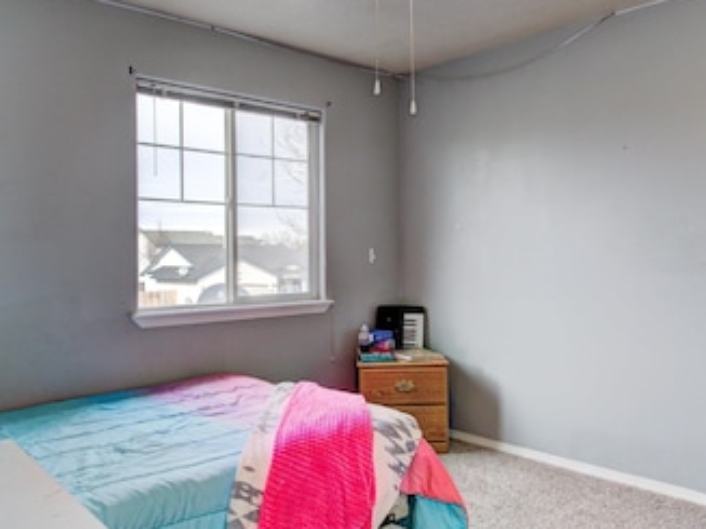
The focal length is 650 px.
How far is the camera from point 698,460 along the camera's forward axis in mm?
3012

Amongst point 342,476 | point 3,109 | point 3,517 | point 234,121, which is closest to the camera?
point 3,517

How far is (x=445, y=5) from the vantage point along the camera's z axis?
315cm

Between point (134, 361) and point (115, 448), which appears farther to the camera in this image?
point (134, 361)

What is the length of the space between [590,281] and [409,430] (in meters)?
1.57

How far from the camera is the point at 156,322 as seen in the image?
128 inches

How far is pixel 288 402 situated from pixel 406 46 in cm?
238

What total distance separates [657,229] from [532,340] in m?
0.93

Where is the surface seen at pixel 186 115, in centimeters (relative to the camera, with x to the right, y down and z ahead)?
(-88, -79, 345)

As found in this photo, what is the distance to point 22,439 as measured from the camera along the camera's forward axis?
2343 millimetres

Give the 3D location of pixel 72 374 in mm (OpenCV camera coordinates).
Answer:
(-1295, 507, 3012)

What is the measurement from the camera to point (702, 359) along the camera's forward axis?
2.99 m

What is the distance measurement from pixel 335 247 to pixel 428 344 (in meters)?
0.90

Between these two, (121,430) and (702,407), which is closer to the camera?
(121,430)

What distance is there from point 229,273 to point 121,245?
650mm

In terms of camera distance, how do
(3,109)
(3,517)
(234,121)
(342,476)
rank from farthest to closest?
(234,121), (3,109), (342,476), (3,517)

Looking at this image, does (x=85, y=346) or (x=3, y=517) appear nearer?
(x=3, y=517)

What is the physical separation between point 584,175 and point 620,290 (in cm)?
63

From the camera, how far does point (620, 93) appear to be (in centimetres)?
326

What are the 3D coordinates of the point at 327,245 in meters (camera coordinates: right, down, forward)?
(-0.16, -0.12, 4.02)

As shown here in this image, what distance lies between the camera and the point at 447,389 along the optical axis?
399cm

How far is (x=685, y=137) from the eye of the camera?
304 centimetres

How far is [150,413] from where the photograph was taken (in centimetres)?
268
